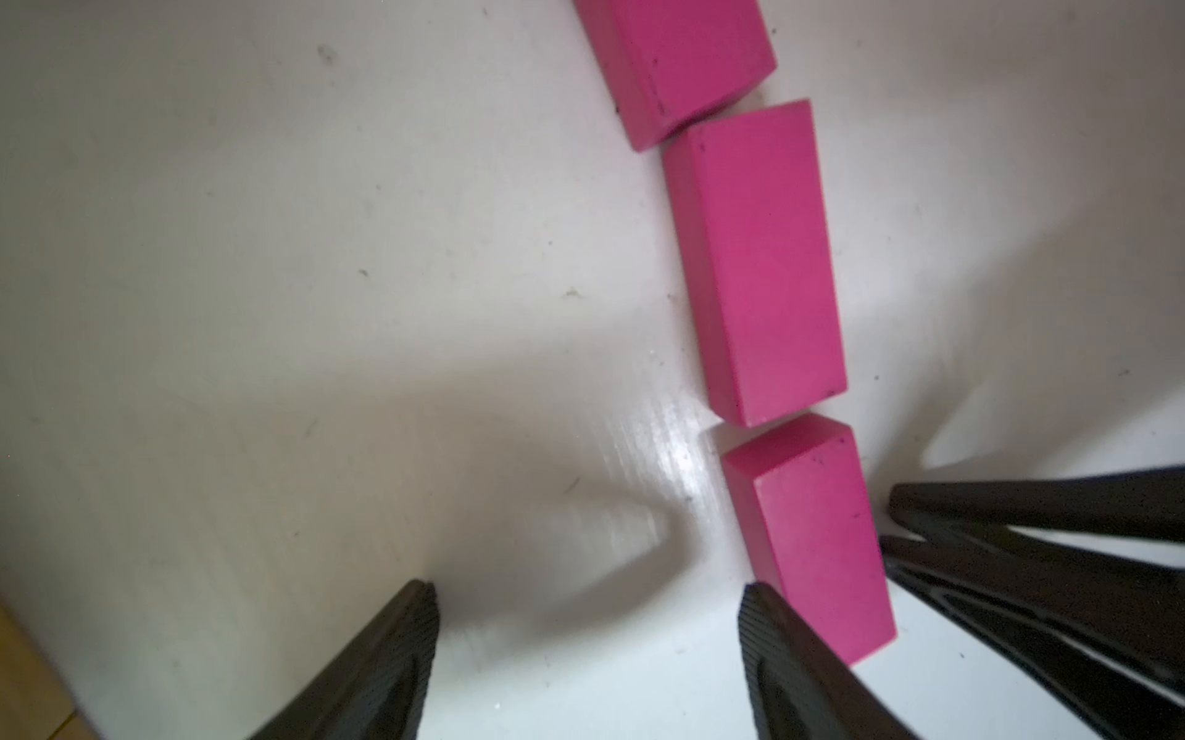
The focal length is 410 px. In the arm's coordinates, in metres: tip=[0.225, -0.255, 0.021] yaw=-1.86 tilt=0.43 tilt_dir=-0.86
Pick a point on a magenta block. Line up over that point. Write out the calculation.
Magenta block: at (742, 163)
Spot straight below the gripper: (582, 578)
Offset right in the picture ≈ 0.029 m
Offset up in the picture ≈ 0.090 m
Picture right, in the arm's axes = (cos(yaw), sin(yaw)) = (cos(-1.86), sin(-1.86)) = (-0.285, -0.958)
Picture up, in the arm's axes = (-sin(yaw), cos(yaw)) = (0.958, -0.285)
Move = offset right × picture right + offset up × picture up = 0.029 × (-0.285, -0.958) + 0.090 × (0.958, -0.285) = (0.078, -0.053) m
Target = tip + move = (0.225, -0.255) + (0.078, -0.053) = (0.303, -0.308) m
Distance to move = √(0.078² + (-0.053)²) = 0.094 m
Lined up to begin with (within 0.02 m)? 0.094 ≥ 0.02, so no
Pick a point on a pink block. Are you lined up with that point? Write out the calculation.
Pink block: at (685, 55)
Spot straight below the gripper: (582, 578)
Offset right in the picture ≈ 0.015 m
Offset up in the picture ≈ 0.107 m
Picture right, in the arm's axes = (cos(yaw), sin(yaw)) = (cos(-1.86), sin(-1.86)) = (-0.285, -0.958)
Picture up, in the arm's axes = (-sin(yaw), cos(yaw)) = (0.958, -0.285)
Move = offset right × picture right + offset up × picture up = 0.015 × (-0.285, -0.958) + 0.107 × (0.958, -0.285) = (0.098, -0.045) m
Target = tip + move = (0.225, -0.255) + (0.098, -0.045) = (0.323, -0.300) m
Distance to move = √(0.098² + (-0.045)²) = 0.108 m
Lined up (within 0.02 m)? 0.108 ≥ 0.02, so no
